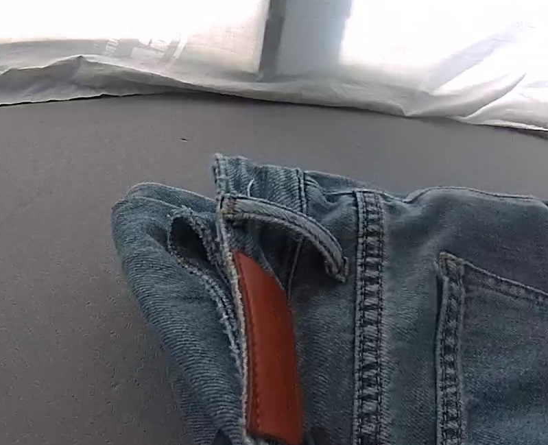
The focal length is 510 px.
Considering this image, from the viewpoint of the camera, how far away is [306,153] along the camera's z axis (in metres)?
0.39

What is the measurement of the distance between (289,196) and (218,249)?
0.135 feet

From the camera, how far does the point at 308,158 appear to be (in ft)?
1.26

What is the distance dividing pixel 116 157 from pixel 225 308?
0.778 ft

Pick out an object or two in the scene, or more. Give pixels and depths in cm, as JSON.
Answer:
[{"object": "jeans", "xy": [516, 340], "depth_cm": 18.3}]

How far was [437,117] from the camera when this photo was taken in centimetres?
48.3

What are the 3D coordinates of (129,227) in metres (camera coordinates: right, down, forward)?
(-0.051, 0.001, 0.178)

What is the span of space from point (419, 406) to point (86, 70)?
1.288ft

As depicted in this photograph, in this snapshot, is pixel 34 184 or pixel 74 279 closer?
pixel 74 279

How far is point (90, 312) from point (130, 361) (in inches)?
1.50

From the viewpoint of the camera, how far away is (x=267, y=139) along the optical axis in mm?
396

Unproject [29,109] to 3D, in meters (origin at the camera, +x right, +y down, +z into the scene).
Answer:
(-0.208, -0.105, 0.401)

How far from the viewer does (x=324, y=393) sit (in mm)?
156

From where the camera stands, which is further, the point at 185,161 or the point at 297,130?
the point at 297,130

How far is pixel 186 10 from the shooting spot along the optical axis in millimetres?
423

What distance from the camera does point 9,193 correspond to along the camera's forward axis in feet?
1.02

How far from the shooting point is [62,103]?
16.25 inches

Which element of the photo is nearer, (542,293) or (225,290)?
(225,290)
